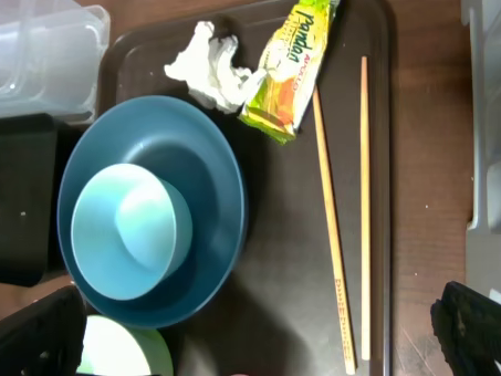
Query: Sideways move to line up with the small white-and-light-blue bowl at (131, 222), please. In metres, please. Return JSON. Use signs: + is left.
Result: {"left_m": 0.128}
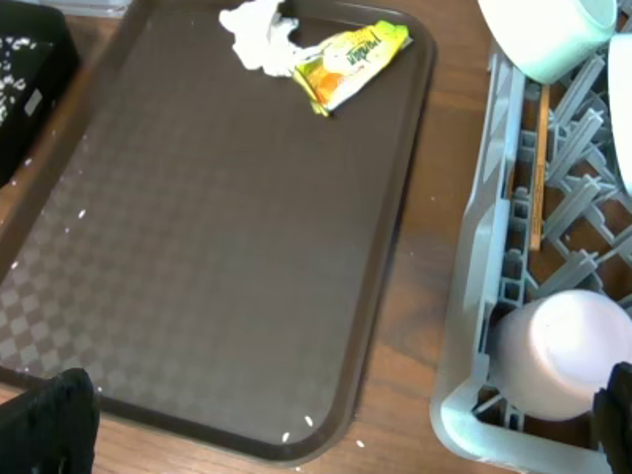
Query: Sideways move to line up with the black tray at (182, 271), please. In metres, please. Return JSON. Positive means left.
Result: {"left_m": 0.122}
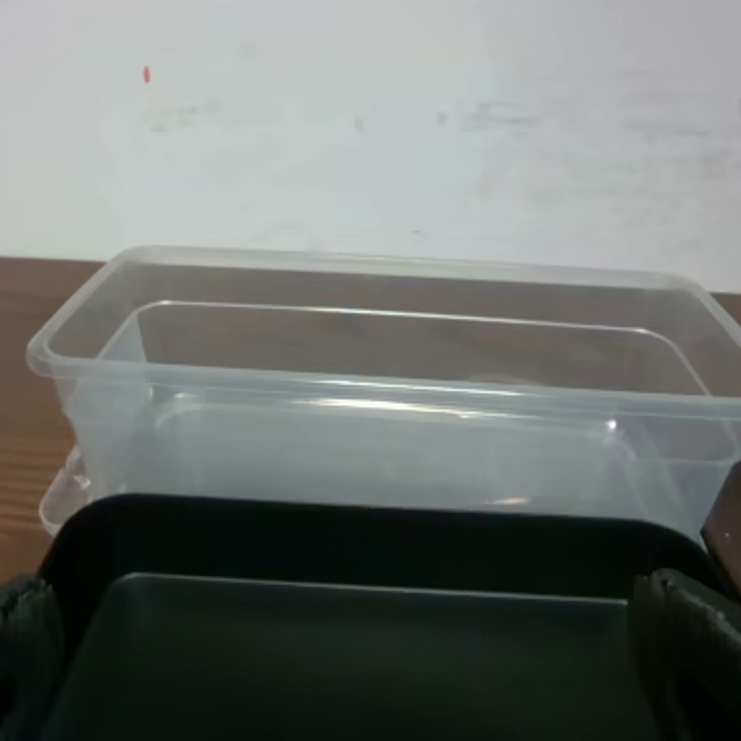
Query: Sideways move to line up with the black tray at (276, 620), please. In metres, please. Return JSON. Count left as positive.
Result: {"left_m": 0.028}
